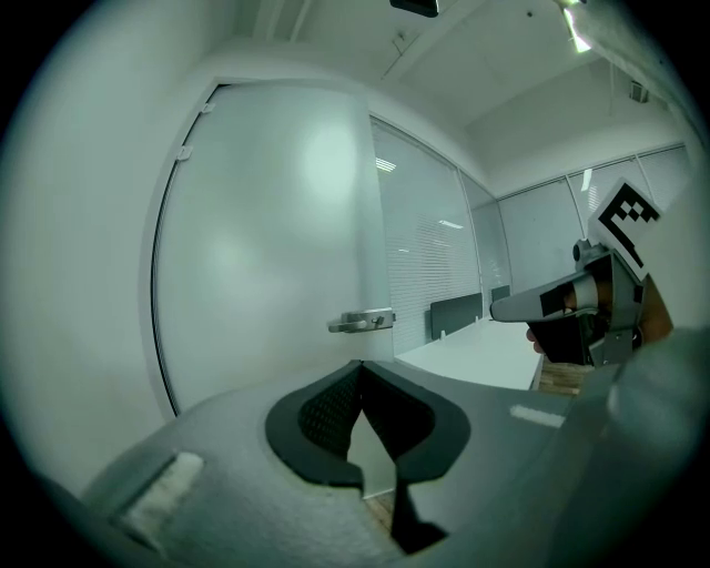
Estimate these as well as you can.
(1) What's the camera depth reading for the surface at 243,194 (cm)?
Solution: 55.6
(2) The surface at 310,315 from the surface at 255,327, distance (cm)?
Solution: 21.3
(3) From the surface at 458,233, how far is the surface at 243,194 (cm)?
Solution: 147.8
